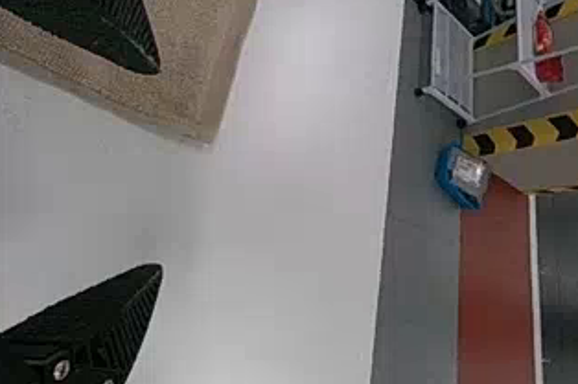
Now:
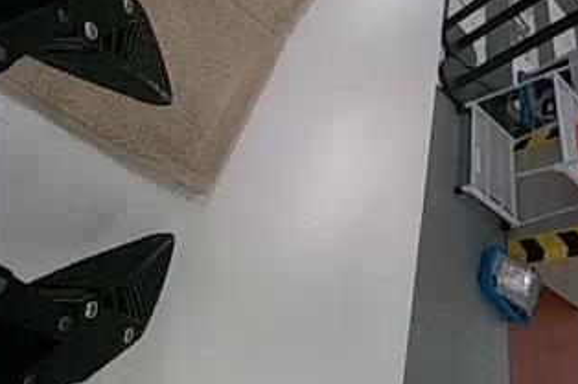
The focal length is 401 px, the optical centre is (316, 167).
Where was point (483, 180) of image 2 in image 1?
[442, 81]
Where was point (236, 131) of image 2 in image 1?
[230, 80]
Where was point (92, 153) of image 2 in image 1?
[110, 117]
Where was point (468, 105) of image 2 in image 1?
[430, 2]
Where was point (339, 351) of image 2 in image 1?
[331, 258]
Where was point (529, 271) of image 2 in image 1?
[480, 163]
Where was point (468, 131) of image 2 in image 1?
[429, 30]
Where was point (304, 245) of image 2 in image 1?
[297, 176]
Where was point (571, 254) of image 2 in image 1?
[519, 146]
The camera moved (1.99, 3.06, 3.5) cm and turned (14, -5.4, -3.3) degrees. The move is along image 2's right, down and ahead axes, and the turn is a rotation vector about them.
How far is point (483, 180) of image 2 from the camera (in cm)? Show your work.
In image 1: (442, 81)
Lens distortion: small
Corrected for the turn = (442, 81) rotated by (-14, 5.4, 3.3) degrees = (484, 188)
Shift in y = 188 - 180 = 8 px, too small to triangulate
Depth ≈ 191.7 cm
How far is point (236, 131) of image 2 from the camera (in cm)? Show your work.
In image 1: (230, 80)
Lens distortion: small
Corrected for the turn = (230, 80) rotated by (-14, 5.4, 3.3) degrees = (273, 176)
Shift in y = 176 - 131 = 45 px
Pixels from centre = 176 - 167 = 9 px
Depth = (focal length · move down - pixels from centre · move ahead) / shift = (401 · 3.06 - 9 · 3.5) / 45 = (1227.06 - 31.5) / 45 = 1195.56 / 45 = 26.6 cm
